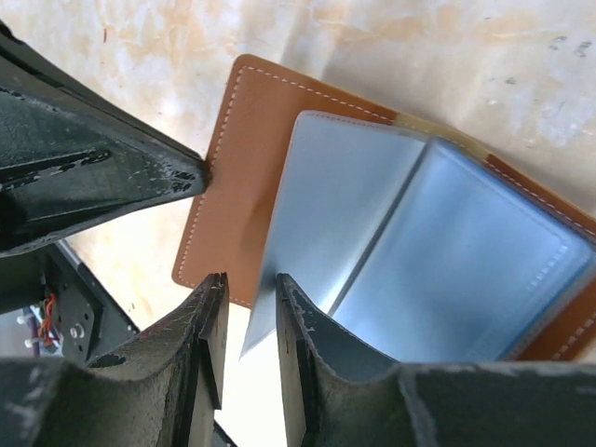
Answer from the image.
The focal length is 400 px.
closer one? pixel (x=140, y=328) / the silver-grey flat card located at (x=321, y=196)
the silver-grey flat card located at (x=321, y=196)
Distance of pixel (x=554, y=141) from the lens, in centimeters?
approx. 14 cm
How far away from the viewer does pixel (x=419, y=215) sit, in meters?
approx. 0.13 m
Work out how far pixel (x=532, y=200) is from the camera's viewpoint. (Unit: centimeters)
approx. 11 cm
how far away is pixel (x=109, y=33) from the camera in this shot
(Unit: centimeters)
approx. 26 cm
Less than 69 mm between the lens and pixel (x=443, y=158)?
no
